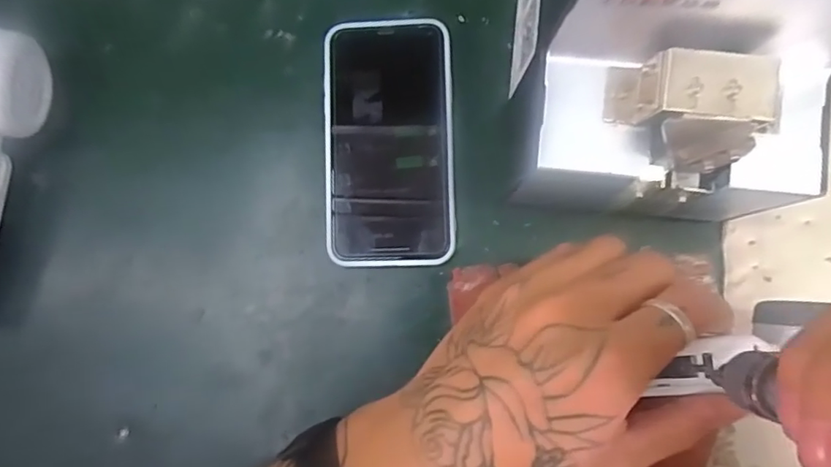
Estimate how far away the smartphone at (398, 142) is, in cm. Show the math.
Edges: (388, 20), (391, 266)
Real size across the view ≈ 14.5 cm
Size in pixels = sqrt((391 - 388)^2 + (266 - 20)^2) = 246 px
Focal length ≈ 540 px
Distance = focal length * real size / size in pixels = 540 * 14.5 / 246 = 31.8 cm
